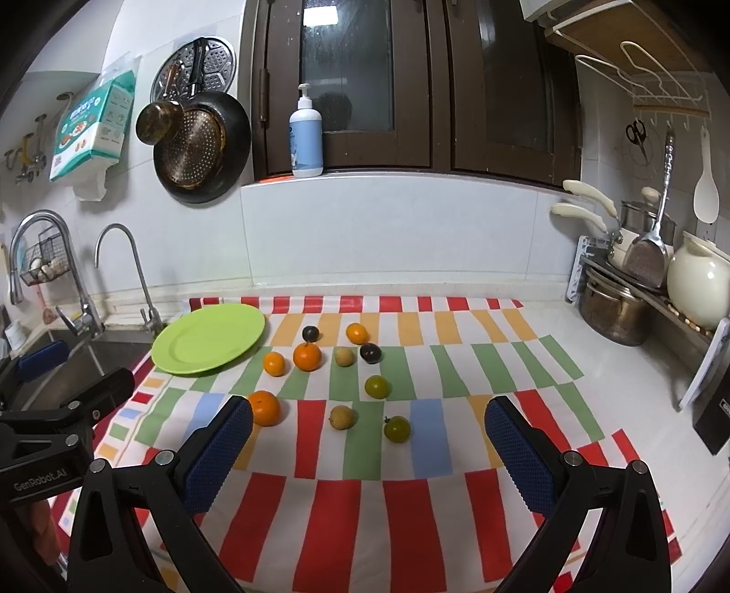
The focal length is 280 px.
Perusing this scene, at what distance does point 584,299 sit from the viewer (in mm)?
483

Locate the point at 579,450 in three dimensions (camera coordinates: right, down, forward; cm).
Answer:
(23.9, 15.5, 22.5)

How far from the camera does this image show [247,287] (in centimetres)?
54.0

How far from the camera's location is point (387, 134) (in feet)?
1.547

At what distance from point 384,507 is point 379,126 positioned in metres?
0.606

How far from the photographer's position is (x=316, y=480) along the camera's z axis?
0.231 metres

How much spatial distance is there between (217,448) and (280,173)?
0.556 m

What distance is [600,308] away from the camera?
16.55 inches

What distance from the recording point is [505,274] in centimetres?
54.7

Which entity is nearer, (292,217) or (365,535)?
(365,535)

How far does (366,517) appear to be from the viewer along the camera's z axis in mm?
197

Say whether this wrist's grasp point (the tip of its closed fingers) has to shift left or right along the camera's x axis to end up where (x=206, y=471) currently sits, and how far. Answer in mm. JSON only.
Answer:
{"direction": "left", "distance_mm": 51}

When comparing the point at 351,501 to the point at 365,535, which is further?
the point at 351,501

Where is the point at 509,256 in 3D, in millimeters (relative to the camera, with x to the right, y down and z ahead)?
(295, -120, 528)

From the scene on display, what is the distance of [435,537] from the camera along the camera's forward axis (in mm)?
176

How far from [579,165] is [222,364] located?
858 millimetres

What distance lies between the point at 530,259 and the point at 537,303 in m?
0.097

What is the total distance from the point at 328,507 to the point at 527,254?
0.576 metres

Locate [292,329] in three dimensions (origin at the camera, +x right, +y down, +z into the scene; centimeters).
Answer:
(-13.2, 2.7, 47.3)

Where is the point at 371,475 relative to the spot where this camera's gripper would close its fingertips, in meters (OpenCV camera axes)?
(0.001, 0.117, 0.107)

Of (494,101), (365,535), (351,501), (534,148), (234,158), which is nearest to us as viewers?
(365,535)

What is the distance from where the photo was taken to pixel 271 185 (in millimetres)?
452

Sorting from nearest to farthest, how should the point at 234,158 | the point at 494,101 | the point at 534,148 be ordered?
the point at 234,158 → the point at 494,101 → the point at 534,148

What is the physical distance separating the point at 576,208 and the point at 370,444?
1.833 feet

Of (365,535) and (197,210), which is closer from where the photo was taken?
(365,535)

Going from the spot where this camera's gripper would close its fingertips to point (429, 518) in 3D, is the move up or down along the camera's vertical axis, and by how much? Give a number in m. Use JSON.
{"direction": "down", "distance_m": 0.140}

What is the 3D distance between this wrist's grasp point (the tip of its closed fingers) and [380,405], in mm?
204
